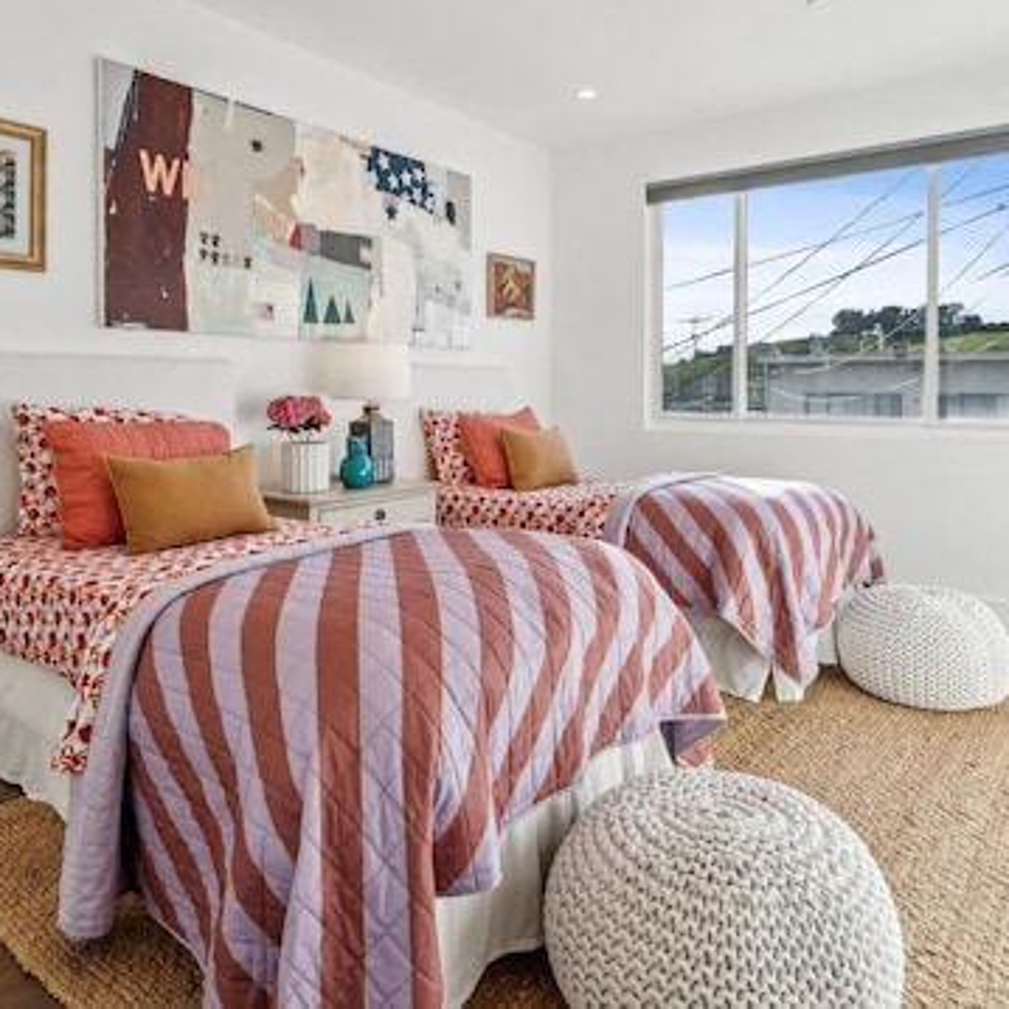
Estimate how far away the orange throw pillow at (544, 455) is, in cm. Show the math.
Edges: (504, 459), (573, 460)
True span ≈ 32.4 cm
Apparent span = sqrt((573 - 504)^2 + (460 - 459)^2) = 69 px
Focal length ≈ 840 px
Depth = focal length * true span / apparent span = 840 * 32.4 / 69 = 394.4 cm
